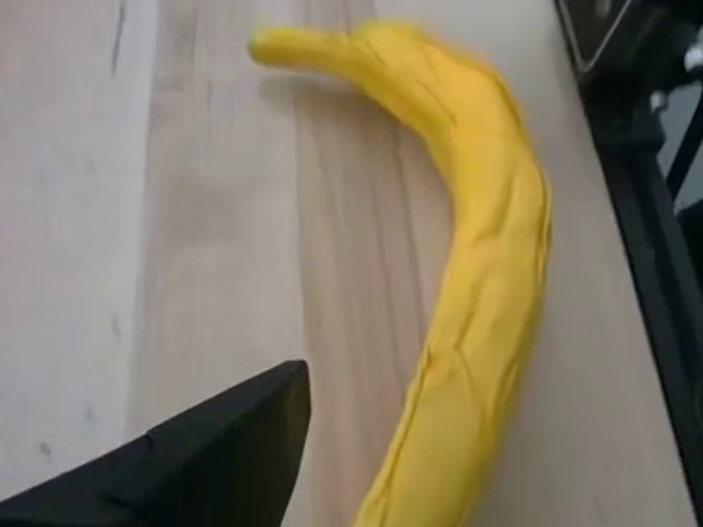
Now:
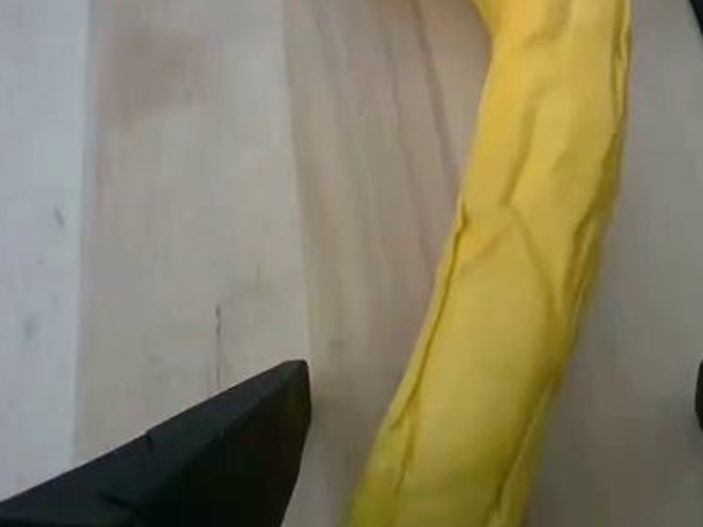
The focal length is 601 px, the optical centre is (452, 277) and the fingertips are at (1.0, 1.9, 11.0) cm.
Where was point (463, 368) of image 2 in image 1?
[422, 463]
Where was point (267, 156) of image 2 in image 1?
[280, 285]
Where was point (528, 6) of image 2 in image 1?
[480, 210]
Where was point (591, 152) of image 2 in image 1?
[516, 317]
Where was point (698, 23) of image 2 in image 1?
[609, 193]
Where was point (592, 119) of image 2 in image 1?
[519, 294]
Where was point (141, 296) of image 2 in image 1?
[179, 393]
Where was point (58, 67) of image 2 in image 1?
[117, 206]
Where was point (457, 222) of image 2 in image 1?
[423, 360]
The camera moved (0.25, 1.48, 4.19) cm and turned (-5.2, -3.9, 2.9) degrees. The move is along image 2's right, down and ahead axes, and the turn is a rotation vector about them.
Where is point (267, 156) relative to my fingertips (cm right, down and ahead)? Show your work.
Same point in image 1: (280, 285)
Lens distortion: small
Corrected for the turn = (280, 285) rotated by (5.2, 3.9, -2.9) degrees = (322, 238)
Shift in y = 238 - 156 = 82 px
Pixels from centre = 238 - 277 = -39 px
Depth = (focal length * move down - pixels from centre * move ahead) / shift = (601 * 1.48 - (-39) * 4.19) / 82 = (889.48 - (-163.41)) / 82 = 1052.89 / 82 = 12.8 cm
Right of the camera = (x - centre x) * depth / focal length = (267 - 452) * 12.8 / 601 = -3.9 cm
Down from the camera = (y - centre y) * depth / focal length = (156 - 277) * 12.8 / 601 = -2.6 cm
From the fingertips = (right, down, depth) - fingertips = (-3.9, -2.6, 12.8) - (1.0, 1.9, 11.0) = (-4.9, -4.5, 1.8) cm
Between the fingers? no
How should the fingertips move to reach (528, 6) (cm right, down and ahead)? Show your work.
Same point in image 1: (480, 210)
Lens distortion: small
Corrected for the turn = (480, 210) rotated by (5.2, 3.9, -2.9) degrees = (517, 151)
Shift in y = 151 - 6 = 145 px
Pixels from centre = 151 - 277 = -126 px
Depth = (focal length * move down - pixels from centre * move ahead) / shift = (601 * 1.48 - (-126) * 4.19) / 145 = (889.48 - (-527.94)) / 145 = 1417.42 / 145 = 9.8 cm
Right of the camera = (x - centre x) * depth / focal length = (528 - 452) * 9.8 / 601 = 1.2 cm
Down from the camera = (y - centre y) * depth / focal length = (6 - 277) * 9.8 / 601 = -4.4 cm
From the fingertips = (right, down, depth) - fingertips = (1.2, -4.4, 9.8) - (1.0, 1.9, 11.0) = (0.2, -6.3, -1.2) cm
Between the fingers? no
